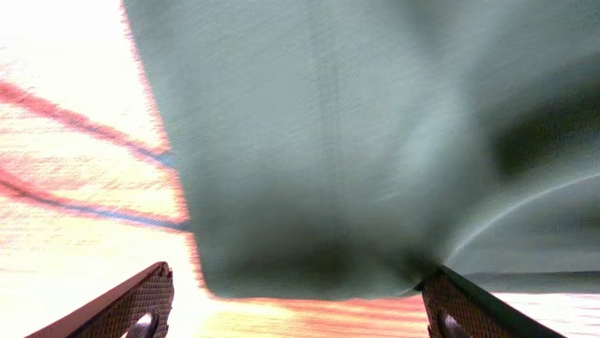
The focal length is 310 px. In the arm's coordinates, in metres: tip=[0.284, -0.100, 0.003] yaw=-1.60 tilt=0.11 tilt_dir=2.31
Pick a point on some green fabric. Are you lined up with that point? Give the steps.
Green fabric: at (382, 123)
Spot straight below the gripper: (302, 243)
Error right in the picture ≈ 0.021 m
Error up in the picture ≈ 0.047 m
Picture right, in the arm's axes = (cos(yaw), sin(yaw)) = (cos(-1.60), sin(-1.60)) = (-0.029, -1.000)
Picture up, in the arm's axes = (-sin(yaw), cos(yaw)) = (1.000, -0.029)
Move = error right · picture right + error up · picture up = 0.021 · (-0.029, -1.000) + 0.047 · (1.000, -0.029) = (0.046, -0.022) m
Goal = tip + move = (0.284, -0.100) + (0.046, -0.022) = (0.330, -0.122) m
Distance to move = √(0.046² + (-0.022)²) = 0.051 m
Lined up (within 0.02 m)? 0.051 ≥ 0.02, so no
